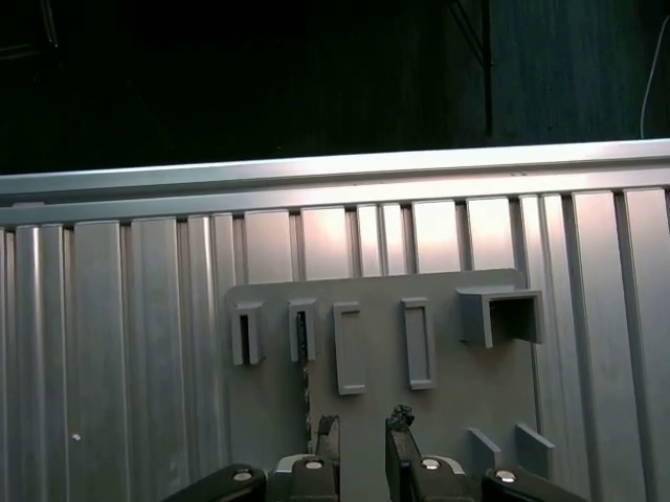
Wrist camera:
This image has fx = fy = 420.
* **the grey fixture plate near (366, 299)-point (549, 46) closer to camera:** The grey fixture plate near (366, 299)
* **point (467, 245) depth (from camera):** 30.1 cm
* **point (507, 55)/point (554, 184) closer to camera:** Point (554, 184)
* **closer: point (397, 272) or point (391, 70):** Point (397, 272)
